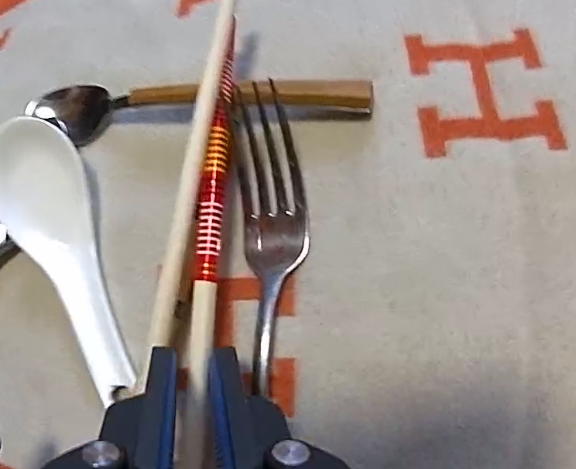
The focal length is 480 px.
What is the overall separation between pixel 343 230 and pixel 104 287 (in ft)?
0.273

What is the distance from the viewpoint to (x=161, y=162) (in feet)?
0.534

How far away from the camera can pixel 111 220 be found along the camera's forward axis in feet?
0.534

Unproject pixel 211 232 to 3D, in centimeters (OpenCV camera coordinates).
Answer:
(-2.1, -0.1, 13.1)

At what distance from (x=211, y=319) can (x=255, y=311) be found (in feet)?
0.051

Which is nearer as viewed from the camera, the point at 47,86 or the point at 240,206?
the point at 240,206

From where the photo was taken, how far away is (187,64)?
0.172m

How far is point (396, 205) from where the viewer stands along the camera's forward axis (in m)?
0.133

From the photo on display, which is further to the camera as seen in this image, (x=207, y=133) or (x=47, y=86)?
(x=47, y=86)

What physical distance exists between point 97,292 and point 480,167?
0.129 m

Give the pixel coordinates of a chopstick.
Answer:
[198, 137]

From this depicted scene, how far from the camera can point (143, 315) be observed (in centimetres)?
14.7

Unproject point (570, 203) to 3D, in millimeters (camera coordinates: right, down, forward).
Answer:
(81, -9, 117)

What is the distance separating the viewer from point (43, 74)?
203mm

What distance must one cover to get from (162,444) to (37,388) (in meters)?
0.102

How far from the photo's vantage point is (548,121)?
125mm

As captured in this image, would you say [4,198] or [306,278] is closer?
[306,278]

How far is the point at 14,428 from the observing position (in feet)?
0.495
